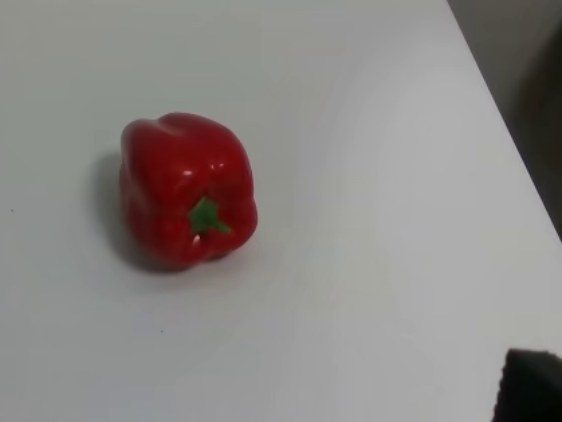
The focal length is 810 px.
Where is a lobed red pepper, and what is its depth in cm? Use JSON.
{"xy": [188, 208], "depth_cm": 42.0}
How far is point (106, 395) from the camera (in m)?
0.404
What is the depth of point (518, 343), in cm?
43.3
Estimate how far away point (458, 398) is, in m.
0.410
